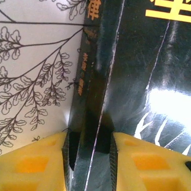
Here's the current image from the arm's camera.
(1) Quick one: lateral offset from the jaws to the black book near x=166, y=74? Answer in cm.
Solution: right by 3.2 centimetres
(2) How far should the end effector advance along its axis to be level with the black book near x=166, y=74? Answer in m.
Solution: 0.005 metres
